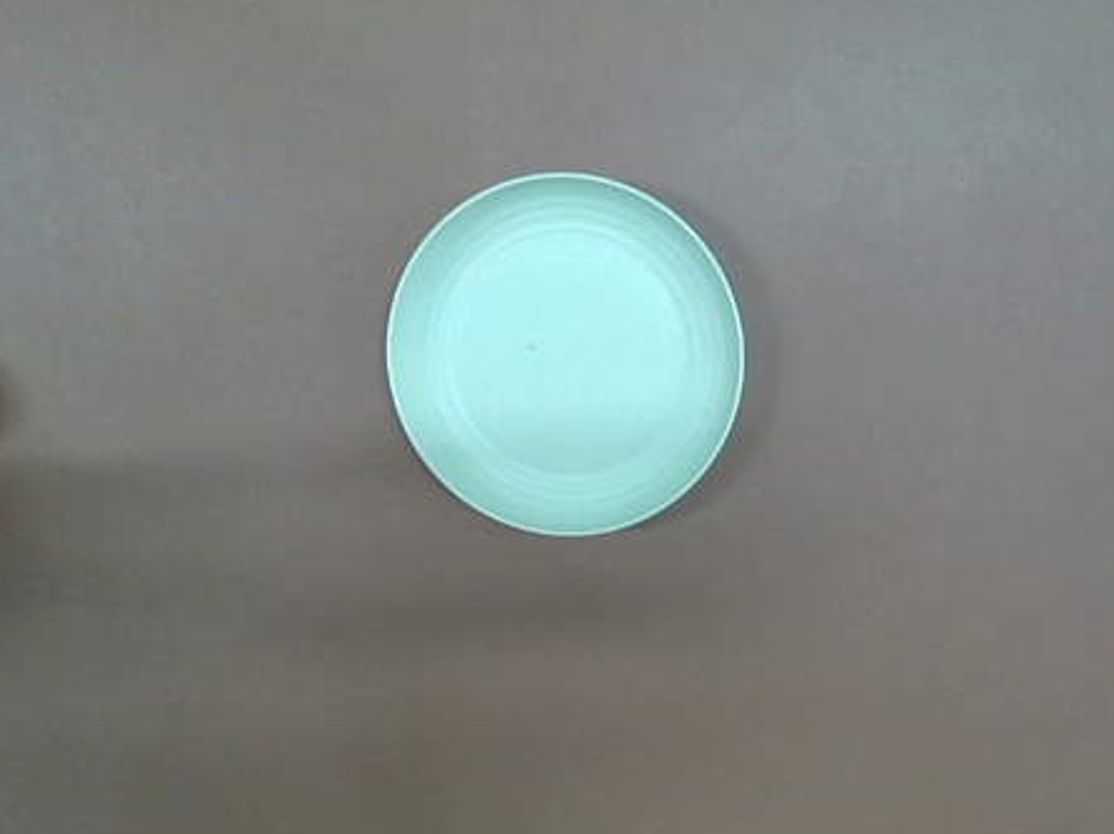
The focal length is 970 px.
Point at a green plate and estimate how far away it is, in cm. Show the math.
Position in the image: (568, 328)
Edge pixels: (565, 176), (565, 535)
Span in pixels = 535 - 176 = 359 px
Real span ≈ 22.3 cm
Distance = focal length × real span / span in pixels = 970 × 22.3 / 359 = 60.3 cm
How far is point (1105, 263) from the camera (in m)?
0.597
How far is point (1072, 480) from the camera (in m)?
0.635
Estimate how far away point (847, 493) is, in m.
0.643
